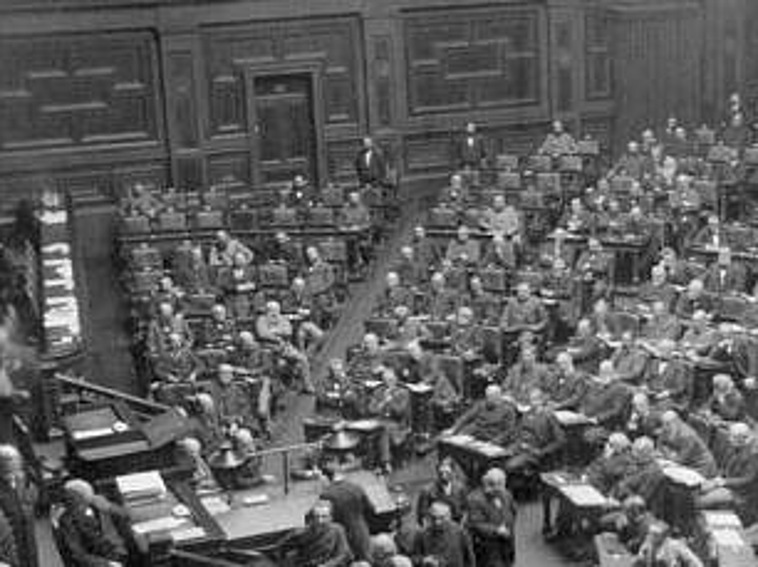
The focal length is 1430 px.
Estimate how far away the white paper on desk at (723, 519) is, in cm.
1377.3
